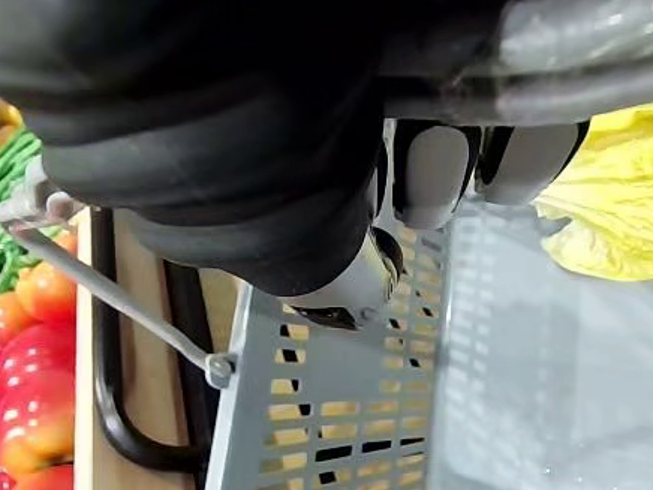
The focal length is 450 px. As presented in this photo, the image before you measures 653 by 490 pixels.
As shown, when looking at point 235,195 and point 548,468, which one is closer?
point 235,195

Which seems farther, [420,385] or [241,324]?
[420,385]

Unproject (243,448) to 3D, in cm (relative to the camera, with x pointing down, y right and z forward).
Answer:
(10.4, -4.2, 22.8)

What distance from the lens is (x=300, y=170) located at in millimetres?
63

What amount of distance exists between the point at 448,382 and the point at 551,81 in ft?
1.004

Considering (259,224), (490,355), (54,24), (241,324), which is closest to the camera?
(54,24)

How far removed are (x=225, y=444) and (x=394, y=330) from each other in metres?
0.139

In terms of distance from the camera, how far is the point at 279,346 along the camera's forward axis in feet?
0.797

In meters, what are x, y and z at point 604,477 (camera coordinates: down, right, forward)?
(0.142, 0.171, 0.264)

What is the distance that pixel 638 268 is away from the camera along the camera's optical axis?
0.260 m

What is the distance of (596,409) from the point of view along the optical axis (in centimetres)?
27.7

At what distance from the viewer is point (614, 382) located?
0.274 meters

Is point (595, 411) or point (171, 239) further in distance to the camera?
point (595, 411)

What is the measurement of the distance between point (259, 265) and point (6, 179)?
714 mm

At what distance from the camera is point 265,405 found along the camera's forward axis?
235 millimetres

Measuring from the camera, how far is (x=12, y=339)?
1.256 ft

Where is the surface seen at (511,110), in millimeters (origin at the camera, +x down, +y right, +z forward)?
(-21, 28, 70)

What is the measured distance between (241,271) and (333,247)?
0.017m

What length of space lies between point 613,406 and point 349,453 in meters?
0.168

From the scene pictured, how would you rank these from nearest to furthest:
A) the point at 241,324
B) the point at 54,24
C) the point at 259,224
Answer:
1. the point at 54,24
2. the point at 259,224
3. the point at 241,324

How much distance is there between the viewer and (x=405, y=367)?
12.58 inches

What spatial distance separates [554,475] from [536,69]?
11.84 inches

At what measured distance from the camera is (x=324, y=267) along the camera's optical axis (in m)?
0.083
